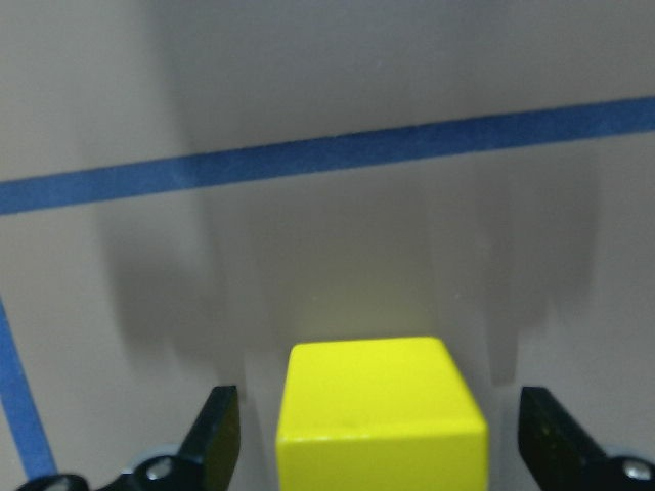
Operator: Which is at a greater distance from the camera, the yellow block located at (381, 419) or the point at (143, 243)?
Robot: the point at (143, 243)
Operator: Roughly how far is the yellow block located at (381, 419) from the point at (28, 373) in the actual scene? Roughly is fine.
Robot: 13 cm
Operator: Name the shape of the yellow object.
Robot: a rectangular block
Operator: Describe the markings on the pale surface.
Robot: blue tape-like stripes
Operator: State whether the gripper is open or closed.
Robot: The gripper is open.
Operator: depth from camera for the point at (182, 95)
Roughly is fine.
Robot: 15 cm
